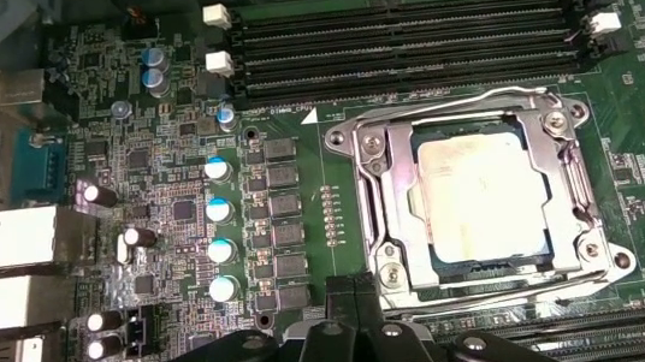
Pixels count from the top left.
- Let's figure out how wide the silver cpu cover at (478, 209) is. (Unit: meters) Format: JSON
- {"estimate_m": 0.082}
- Give an estimate of the distance between the silver cpu cover at (478, 209) and the green circuit board at (644, 140). (Unit: meters) Format: JSON
- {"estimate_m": 0.075}
- The green circuit board at (644, 140) — depth in meters? Format: JSON
- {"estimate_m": 0.182}
